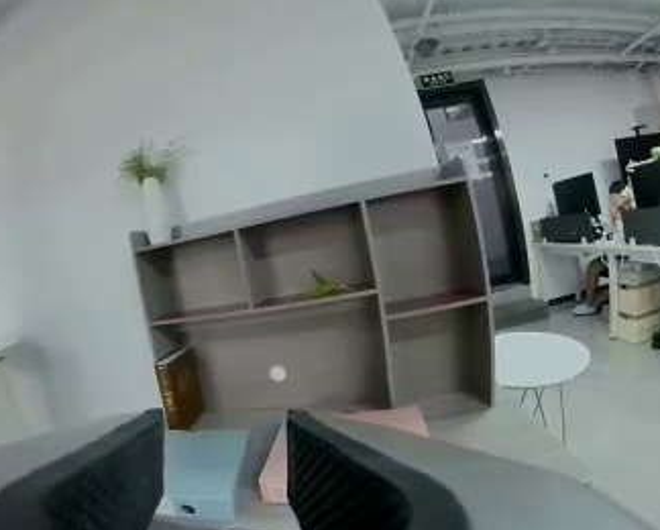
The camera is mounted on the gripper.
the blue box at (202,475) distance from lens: 19.3 in
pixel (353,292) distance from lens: 28.9 in
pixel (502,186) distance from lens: 138.6 in
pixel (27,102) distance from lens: 32.2 in
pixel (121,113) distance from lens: 32.5 in
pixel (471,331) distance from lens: 33.2 in
